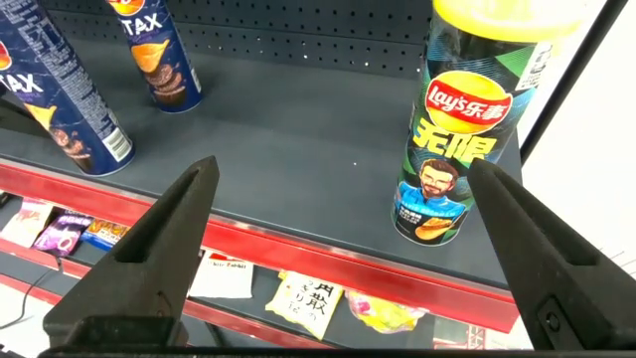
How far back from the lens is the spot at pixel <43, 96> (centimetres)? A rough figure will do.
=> about 30 cm
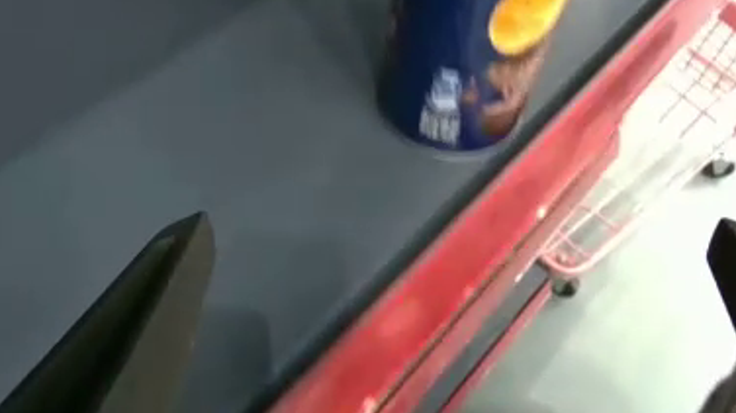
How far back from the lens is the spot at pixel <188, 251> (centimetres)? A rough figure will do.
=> about 11 cm
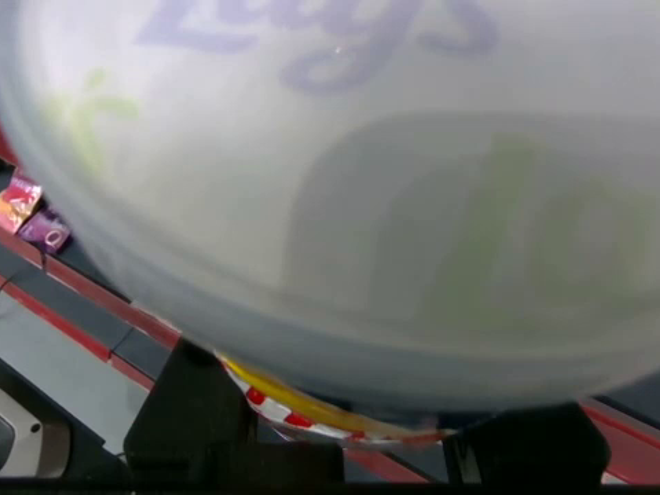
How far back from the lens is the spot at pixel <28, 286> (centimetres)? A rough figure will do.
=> about 129 cm
